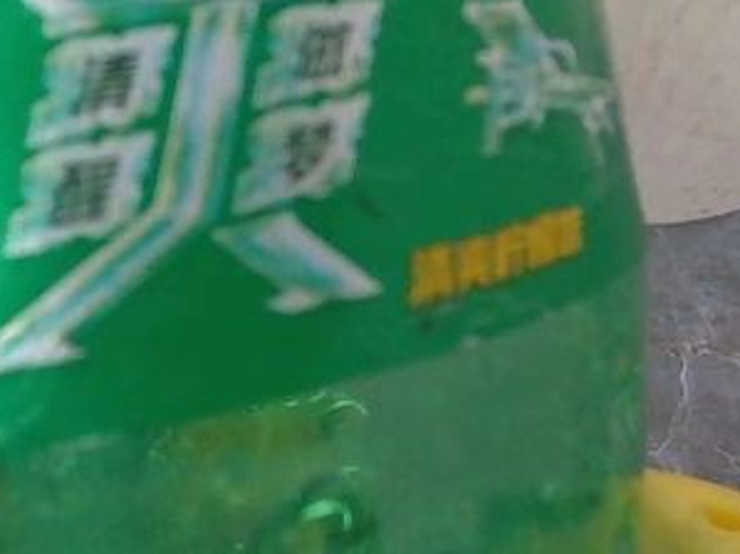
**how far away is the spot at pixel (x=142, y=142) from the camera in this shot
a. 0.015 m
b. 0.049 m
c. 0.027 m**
b

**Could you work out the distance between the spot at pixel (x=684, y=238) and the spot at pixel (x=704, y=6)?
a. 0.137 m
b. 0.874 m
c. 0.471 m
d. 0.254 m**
a

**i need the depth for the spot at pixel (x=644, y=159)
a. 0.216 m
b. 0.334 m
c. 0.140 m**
b

